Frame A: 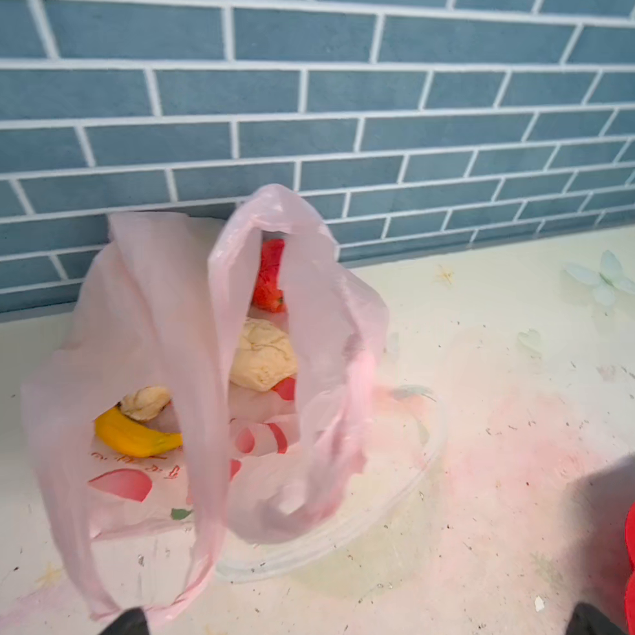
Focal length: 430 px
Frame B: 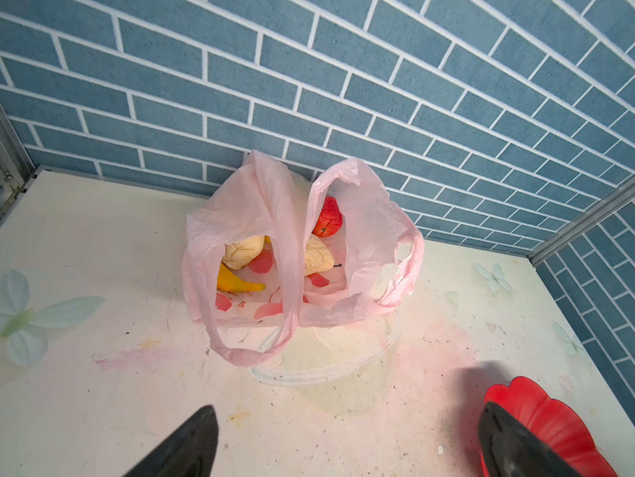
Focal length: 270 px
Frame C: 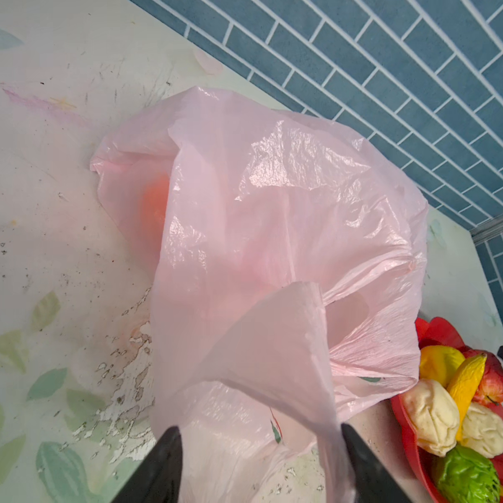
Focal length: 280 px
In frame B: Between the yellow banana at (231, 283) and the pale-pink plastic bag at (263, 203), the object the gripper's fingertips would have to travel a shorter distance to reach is the pale-pink plastic bag.
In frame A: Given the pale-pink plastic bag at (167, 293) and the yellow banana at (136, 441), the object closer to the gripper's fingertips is the pale-pink plastic bag.
